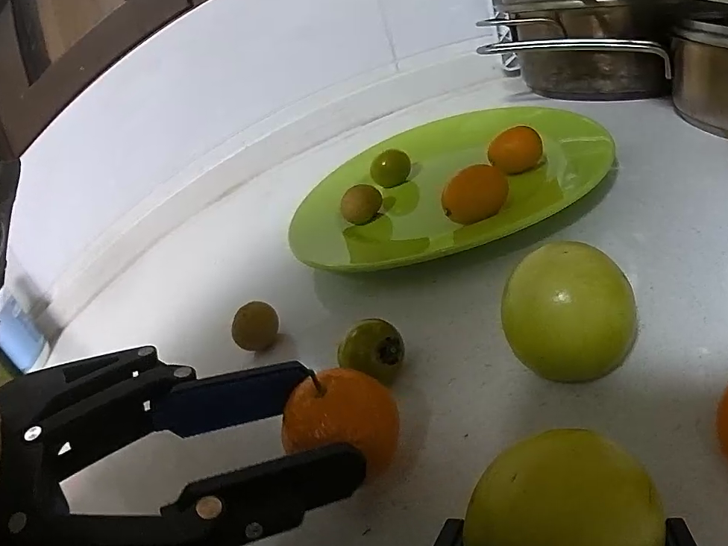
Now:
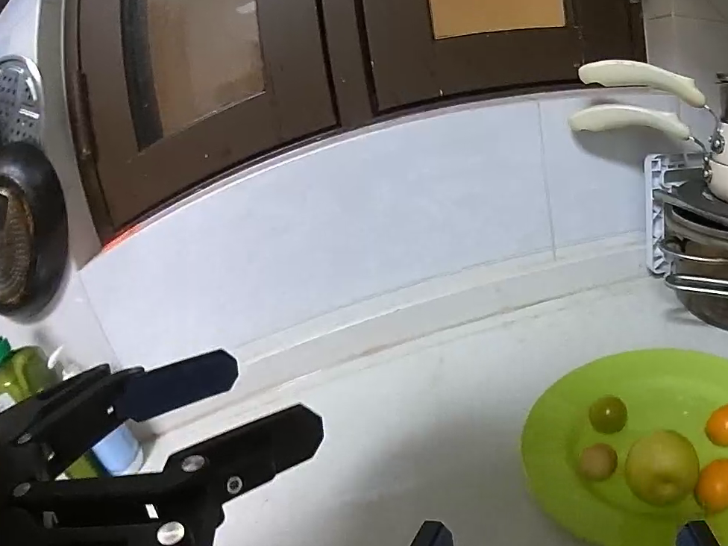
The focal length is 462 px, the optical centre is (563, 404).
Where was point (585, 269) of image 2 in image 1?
[431, 77]
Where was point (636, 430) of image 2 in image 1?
[424, 177]
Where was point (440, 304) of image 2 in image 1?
[286, 133]
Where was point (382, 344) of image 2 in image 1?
[237, 183]
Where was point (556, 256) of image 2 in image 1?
[401, 70]
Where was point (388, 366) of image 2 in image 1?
[237, 198]
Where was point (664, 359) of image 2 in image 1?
[475, 119]
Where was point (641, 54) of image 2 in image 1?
out of view
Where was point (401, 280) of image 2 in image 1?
[249, 120]
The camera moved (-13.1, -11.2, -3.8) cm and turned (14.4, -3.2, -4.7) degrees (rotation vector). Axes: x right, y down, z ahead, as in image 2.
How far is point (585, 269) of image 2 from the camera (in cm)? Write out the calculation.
Same point in image 1: (431, 77)
Lens distortion: too large to triangulate
Depth by eye: about 56.4 cm
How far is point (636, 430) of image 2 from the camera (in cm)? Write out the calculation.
Same point in image 1: (424, 177)
Lens distortion: too large to triangulate
Depth by eye: about 36.8 cm
